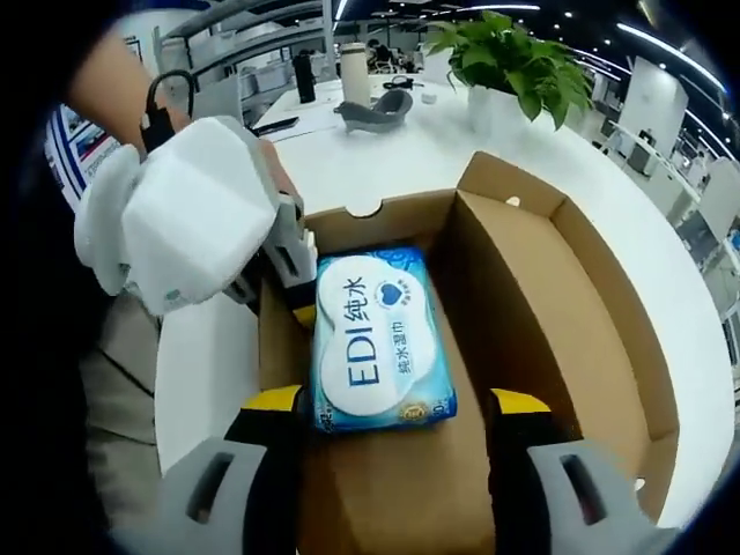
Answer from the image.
Could you estimate how far point (470, 397) is from the camera? Answer in meters.
Answer: 0.177 m.
Depth reading at point (382, 179)? Answer in meters.
Answer: 0.348 m.
is the open cardboard shoe box @ (555, 312) more distant from the lens than point (208, 397)
Reply YES or NO.
Answer: NO.
What's the depth of the soft blue-and-white wipes pack @ (376, 341) in this frame? Answer in meters.
Answer: 0.146 m.
Point (374, 434) is how far from the camera? Answer in meters.
Answer: 0.163 m.
